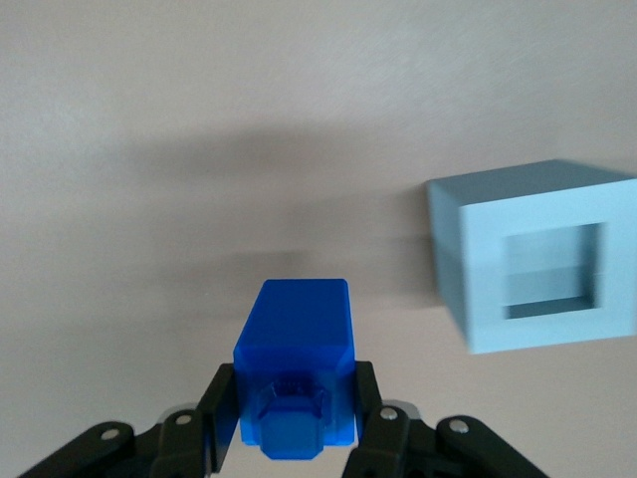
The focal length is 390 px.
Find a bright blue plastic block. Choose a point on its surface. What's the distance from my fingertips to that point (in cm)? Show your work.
Where the fingertips would meet: pixel (298, 371), depth ≈ 15.5 cm
Bright blue plastic block: pixel (295, 363), depth ≈ 14.2 cm
Forward = object depth − fingertip depth = 14.2 − 15.5 = -1.3 cm
Right of the fingertips ≈ -0.1 cm
Down from the fingertips ≈ -0.7 cm
Distance = √(forward² + right² + down²) = √((-1.3)² + (-0.1)² + (-0.7)²) = 1.5 cm
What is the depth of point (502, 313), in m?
0.211
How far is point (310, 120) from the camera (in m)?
0.258
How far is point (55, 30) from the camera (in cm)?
24.5
